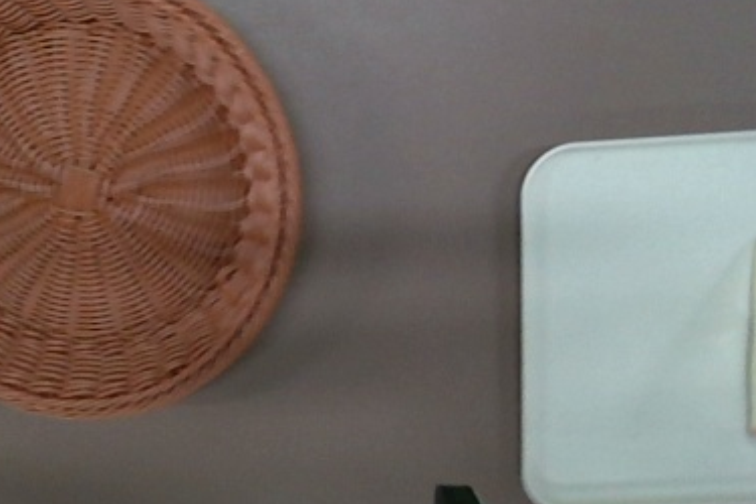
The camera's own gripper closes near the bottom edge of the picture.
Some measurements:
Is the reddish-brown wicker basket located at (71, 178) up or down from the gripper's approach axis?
up
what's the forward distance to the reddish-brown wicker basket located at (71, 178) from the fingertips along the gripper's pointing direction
37cm
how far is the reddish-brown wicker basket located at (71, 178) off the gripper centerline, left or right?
12cm left
